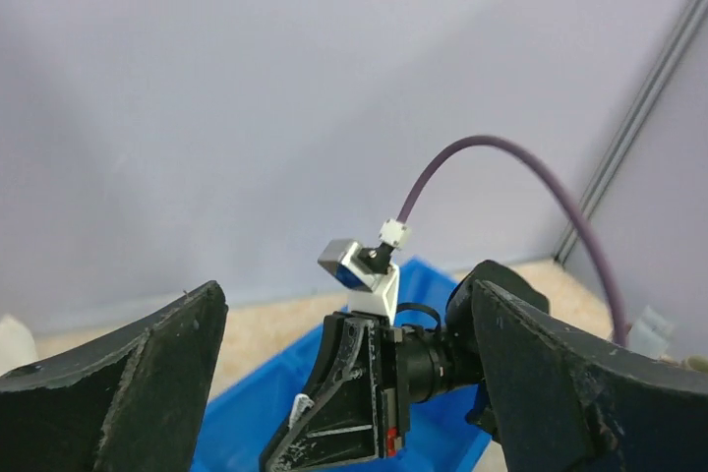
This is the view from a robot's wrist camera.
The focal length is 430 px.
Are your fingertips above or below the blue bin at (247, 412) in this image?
Above
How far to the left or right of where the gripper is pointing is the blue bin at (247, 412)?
11.3 centimetres left
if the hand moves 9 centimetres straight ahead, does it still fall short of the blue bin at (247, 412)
Nope
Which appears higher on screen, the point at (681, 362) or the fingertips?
The fingertips
